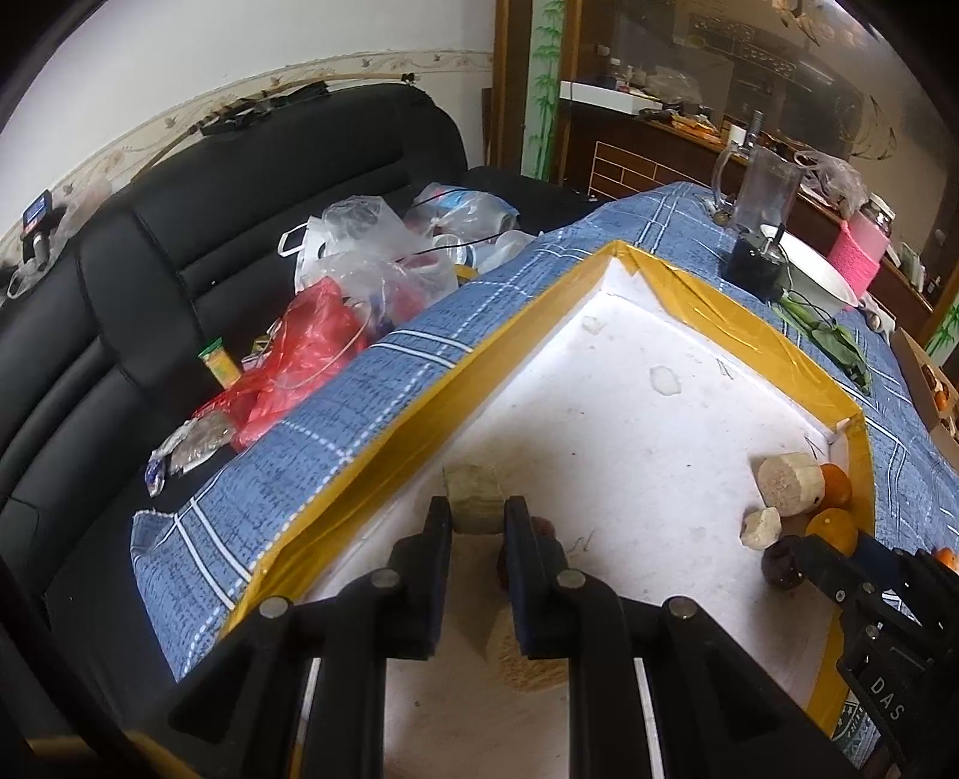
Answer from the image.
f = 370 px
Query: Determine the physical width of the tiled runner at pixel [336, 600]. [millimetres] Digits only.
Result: no tiled runner in view
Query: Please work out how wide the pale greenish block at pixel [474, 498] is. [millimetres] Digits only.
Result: 17
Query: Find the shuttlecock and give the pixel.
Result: not visible
